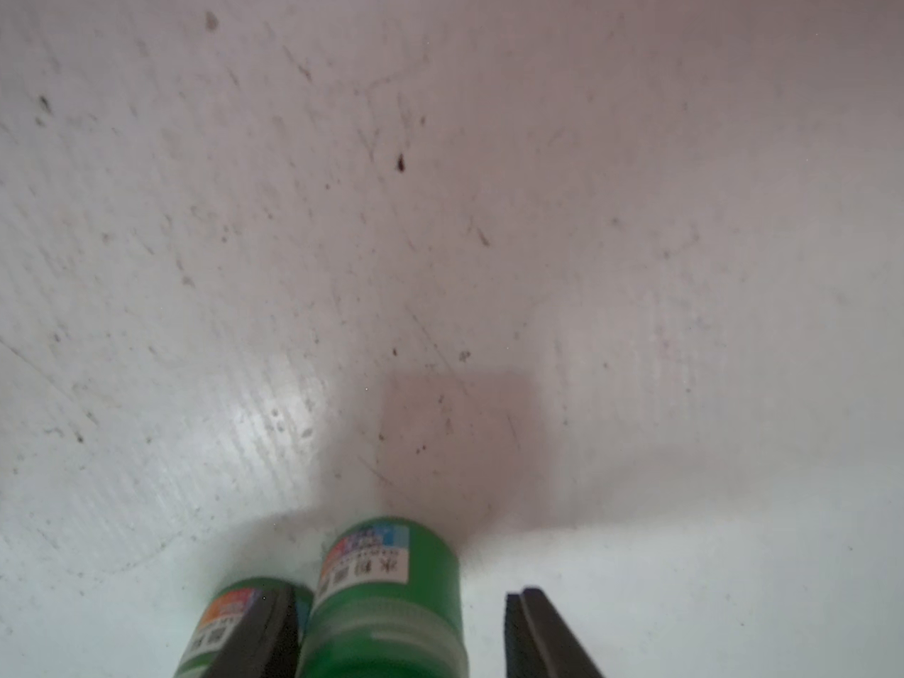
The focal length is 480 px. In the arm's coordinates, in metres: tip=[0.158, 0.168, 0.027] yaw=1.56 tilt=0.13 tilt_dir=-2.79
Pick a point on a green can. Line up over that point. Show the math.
Green can: at (385, 657)
Spot straight below the gripper: (413, 618)
Offset right in the image ~ -0.004 m
Offset up in the image ~ 0.005 m (measured in the arm's xy plane; from this camera angle, the point appears below the landing spot)
Image right, in the arm's axes = (cos(yaw), sin(yaw)) = (cos(1.56), sin(1.56)) = (0.011, 1.000)
Image up, in the arm's axes = (-sin(yaw), cos(yaw)) = (-1.000, 0.011)
Move = offset right * image right + offset up * image up = -0.004 * (0.011, 1.000) + 0.005 * (-1.000, 0.011) = (-0.005, -0.004) m
Target = tip + move = (0.158, 0.168) + (-0.005, -0.004) = (0.153, 0.164) m
Distance to move = sqrt((-0.005)**2 + (-0.004)**2) = 0.006 m
Lined up before the move (within 0.02 m)? 0.006 < 0.02, so yes
